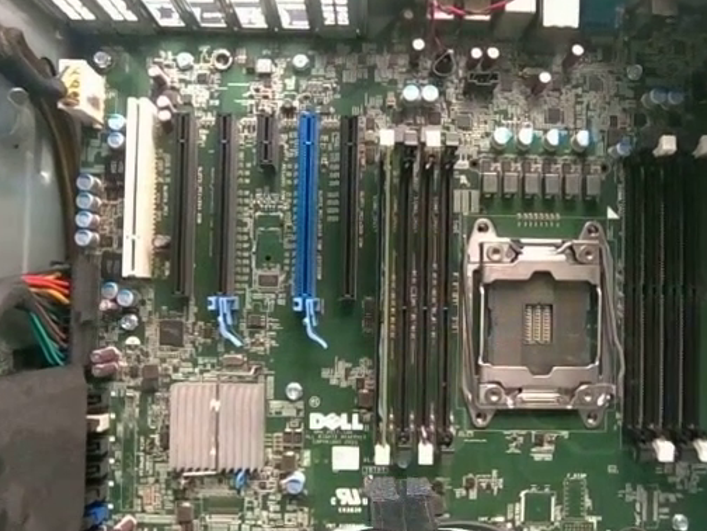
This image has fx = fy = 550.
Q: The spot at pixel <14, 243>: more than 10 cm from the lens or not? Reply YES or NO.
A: YES
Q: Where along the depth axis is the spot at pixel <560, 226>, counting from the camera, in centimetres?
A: 27.9 cm
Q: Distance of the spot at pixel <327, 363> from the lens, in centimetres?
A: 27.6 cm
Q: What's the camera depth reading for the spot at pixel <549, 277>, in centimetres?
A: 27.3 cm
